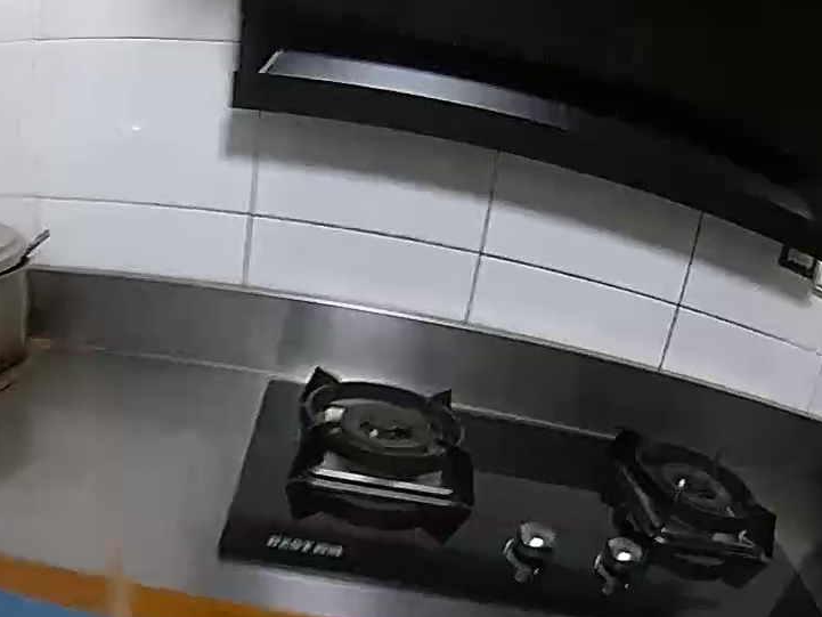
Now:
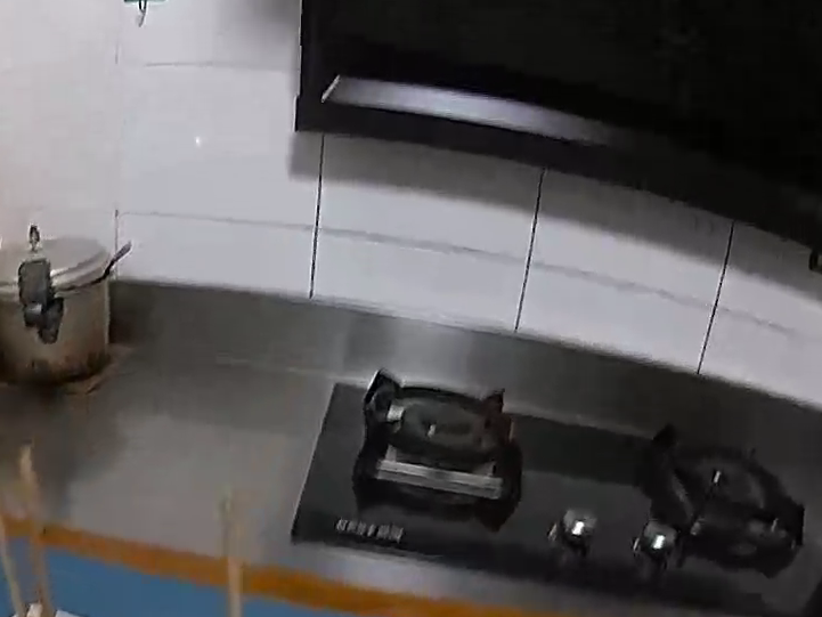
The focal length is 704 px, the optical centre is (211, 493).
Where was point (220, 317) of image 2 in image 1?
[146, 309]
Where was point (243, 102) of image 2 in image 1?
[175, 77]
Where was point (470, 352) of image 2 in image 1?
[416, 346]
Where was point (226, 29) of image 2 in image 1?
[160, 0]
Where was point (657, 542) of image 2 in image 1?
[621, 559]
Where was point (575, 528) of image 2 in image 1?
[532, 544]
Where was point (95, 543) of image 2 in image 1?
out of view
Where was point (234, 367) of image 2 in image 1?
[160, 363]
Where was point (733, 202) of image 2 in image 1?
[702, 193]
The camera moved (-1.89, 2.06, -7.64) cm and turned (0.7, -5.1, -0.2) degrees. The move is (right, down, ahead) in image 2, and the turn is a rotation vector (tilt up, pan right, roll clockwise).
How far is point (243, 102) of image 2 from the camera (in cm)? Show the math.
Match in image 1: (175, 77)
Lens distortion: too large to triangulate
Estimated depth ≈ 93.3 cm
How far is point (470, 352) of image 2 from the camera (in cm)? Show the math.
Match in image 1: (416, 346)
Lens distortion: too large to triangulate
Estimated depth ≈ 101.0 cm
